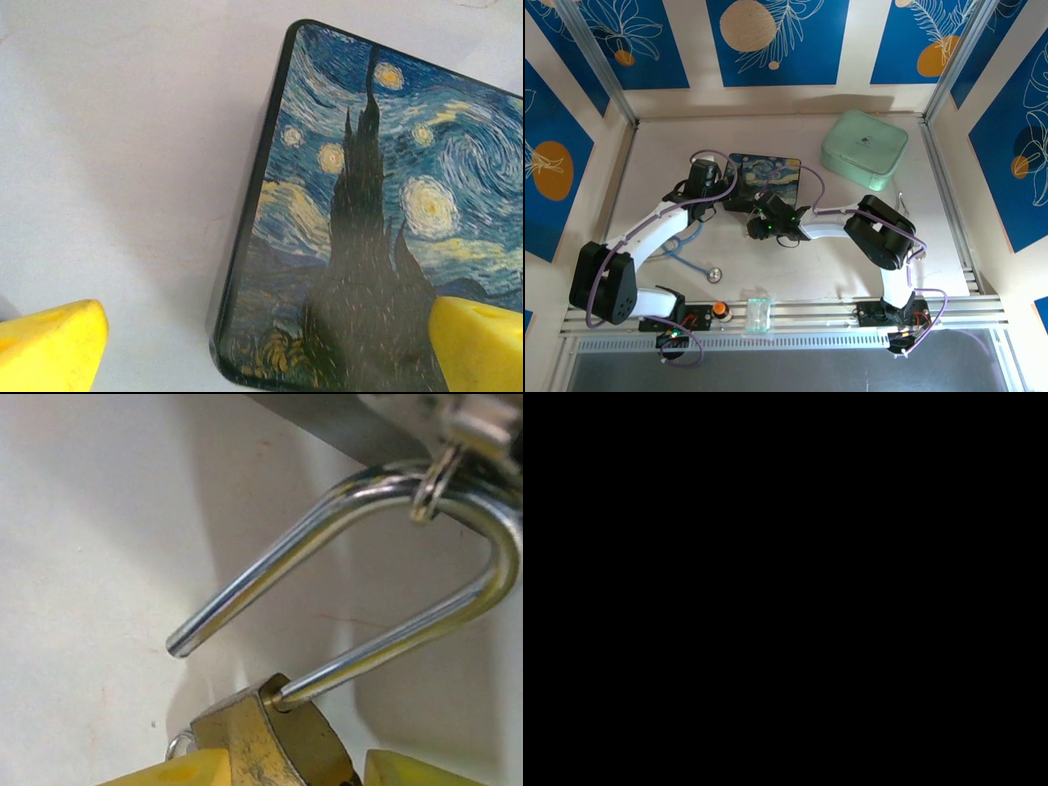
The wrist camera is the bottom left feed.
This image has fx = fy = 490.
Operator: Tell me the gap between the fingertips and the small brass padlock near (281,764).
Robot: 1.0 cm
